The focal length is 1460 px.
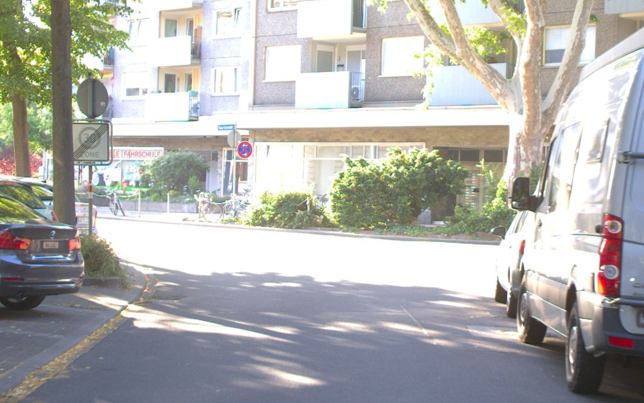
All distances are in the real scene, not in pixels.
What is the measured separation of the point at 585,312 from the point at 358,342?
11.2ft

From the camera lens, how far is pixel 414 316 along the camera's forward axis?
57.0 feet

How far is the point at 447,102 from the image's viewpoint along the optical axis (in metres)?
51.1

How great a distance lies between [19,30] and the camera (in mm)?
31971

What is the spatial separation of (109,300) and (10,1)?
15.3 m

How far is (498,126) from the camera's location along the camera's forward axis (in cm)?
5031

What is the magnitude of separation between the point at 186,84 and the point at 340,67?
1877 cm

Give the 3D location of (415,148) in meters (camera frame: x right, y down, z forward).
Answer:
(2.86, -1.60, 44.63)

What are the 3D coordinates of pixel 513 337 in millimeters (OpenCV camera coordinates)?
(2029, 1431, 15396)

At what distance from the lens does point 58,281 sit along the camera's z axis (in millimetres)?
15431

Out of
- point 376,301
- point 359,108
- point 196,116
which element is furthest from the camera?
point 196,116

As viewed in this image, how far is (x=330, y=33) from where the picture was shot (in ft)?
183

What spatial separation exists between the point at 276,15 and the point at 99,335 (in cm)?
4549

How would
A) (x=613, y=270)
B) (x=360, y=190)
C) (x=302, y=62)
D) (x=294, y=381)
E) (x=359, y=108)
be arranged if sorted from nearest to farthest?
(x=613, y=270), (x=294, y=381), (x=360, y=190), (x=359, y=108), (x=302, y=62)

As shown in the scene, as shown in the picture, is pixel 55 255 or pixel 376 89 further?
pixel 376 89

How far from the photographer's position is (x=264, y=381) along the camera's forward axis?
11.5 m

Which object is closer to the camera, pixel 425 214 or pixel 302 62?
pixel 425 214

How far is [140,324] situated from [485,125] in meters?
35.2

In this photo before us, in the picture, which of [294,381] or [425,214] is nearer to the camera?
[294,381]

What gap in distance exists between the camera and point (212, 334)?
49.5ft

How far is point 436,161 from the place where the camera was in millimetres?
43888

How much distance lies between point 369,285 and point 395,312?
422 centimetres

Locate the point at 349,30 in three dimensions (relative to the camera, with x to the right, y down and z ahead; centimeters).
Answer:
(104, -640, 5503)
